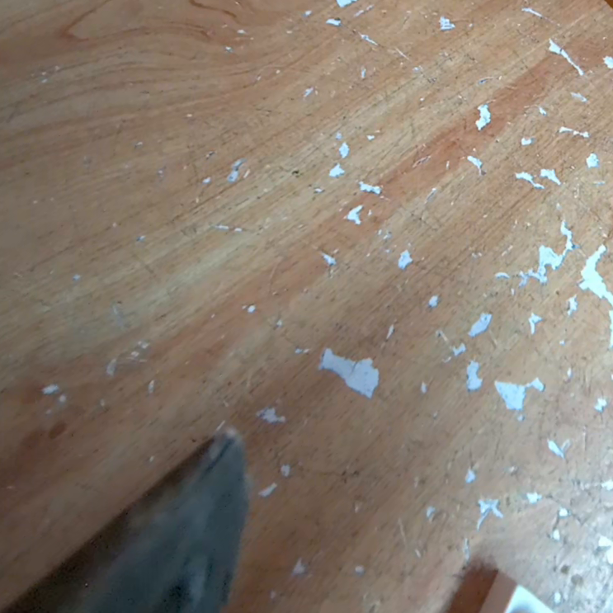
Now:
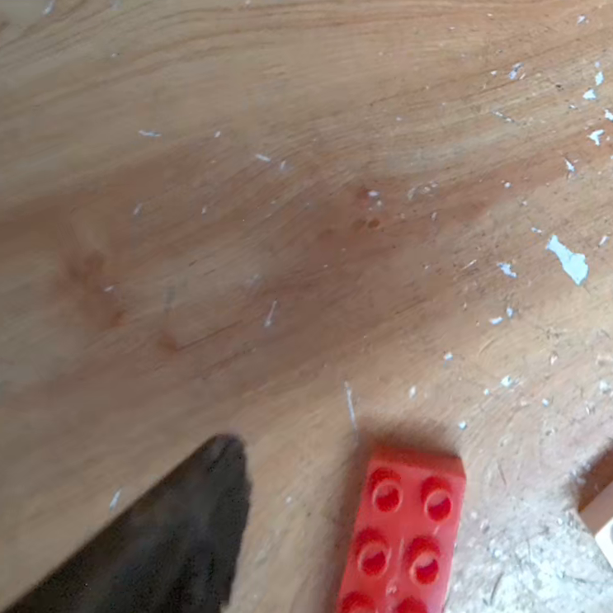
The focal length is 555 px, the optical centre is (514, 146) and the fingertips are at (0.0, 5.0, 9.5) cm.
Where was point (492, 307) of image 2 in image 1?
[260, 474]
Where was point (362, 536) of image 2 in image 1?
out of view
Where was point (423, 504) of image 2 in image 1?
out of view
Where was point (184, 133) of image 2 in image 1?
out of view
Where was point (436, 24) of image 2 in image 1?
[116, 144]
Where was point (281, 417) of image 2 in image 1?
out of view
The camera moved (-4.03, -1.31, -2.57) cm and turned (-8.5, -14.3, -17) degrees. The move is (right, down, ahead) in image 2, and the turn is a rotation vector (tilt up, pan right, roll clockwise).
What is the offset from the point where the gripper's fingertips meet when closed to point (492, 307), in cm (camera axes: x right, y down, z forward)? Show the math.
In image 1: (260, 474)
Lens distortion: small
Corrected for the turn = (260, 474) rotated by (8.5, 14.3, 17) degrees = (362, 294)
Parallax in x = 362 - 492 = -130 px
Pixels from centre = 362 - 514 = -152 px
Depth = (focal length * move right - pixels from centre * move ahead) / parallax = (555 * (-4.03) - (-152) * (-2.57)) / (-130) = (-2236.65 - 390.64) / (-130) = -2627.29 / (-130) = 20.2 cm
Right of the camera ~ -0.8 cm
Down from the camera ~ 5.5 cm
From the fingertips = (right, down, depth) - fingertips = (-0.8, 5.5, 20.2) - (0.0, 5.0, 9.5) = (-0.8, 0.5, 10.7) cm
Between the fingers? no
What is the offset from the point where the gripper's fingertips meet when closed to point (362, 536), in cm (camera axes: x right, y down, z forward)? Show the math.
In image 1: out of view, so can't triangulate
Estimated depth ~ 17.1 cm
Right of the camera ~ -4.7 cm
Down from the camera ~ 11.3 cm
From the fingertips = (right, down, depth) - fingertips = (-4.7, 11.3, 17.1) - (0.0, 5.0, 9.5) = (-4.7, 6.3, 7.6) cm
Between the fingers? no
